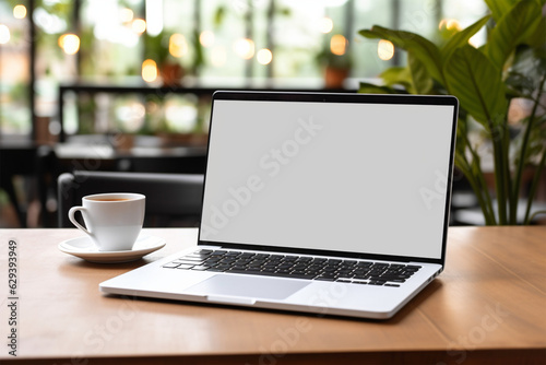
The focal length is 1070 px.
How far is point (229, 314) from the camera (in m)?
1.09
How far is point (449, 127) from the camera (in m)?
1.27
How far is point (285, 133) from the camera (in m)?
1.35
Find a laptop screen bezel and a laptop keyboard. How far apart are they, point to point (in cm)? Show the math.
Laptop screen bezel: pixel (340, 99), depth ~ 132.9 cm
Laptop keyboard: pixel (296, 267), depth ~ 122.7 cm
Offset in the image plane ~ 20.6 cm
Depth offset = 132.9 - 122.7 = 10.2 cm
Total distance = sqrt(offset in the image plane**2 + depth offset**2) = sqrt(20.6**2 + 10.2**2) = 23.0 cm
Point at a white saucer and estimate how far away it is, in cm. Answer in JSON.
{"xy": [110, 257], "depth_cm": 127.6}
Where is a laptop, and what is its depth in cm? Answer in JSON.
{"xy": [316, 205], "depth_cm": 131.6}
